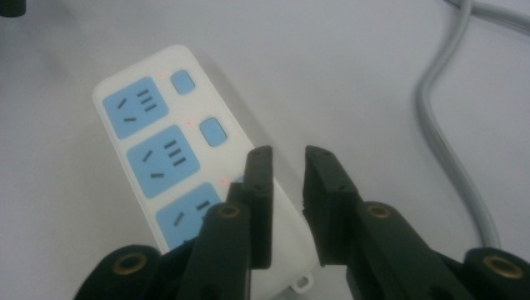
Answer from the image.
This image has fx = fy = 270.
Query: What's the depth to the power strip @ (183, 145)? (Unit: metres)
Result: 0.158
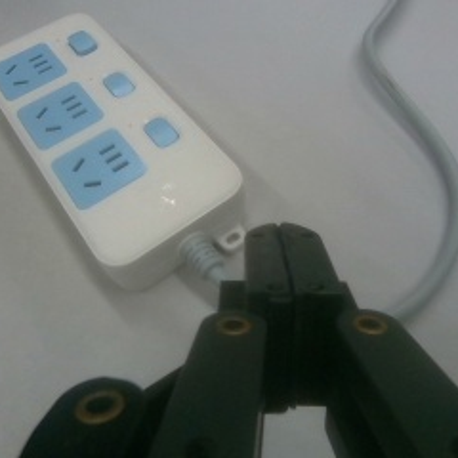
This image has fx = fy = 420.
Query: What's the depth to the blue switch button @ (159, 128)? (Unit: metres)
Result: 0.195
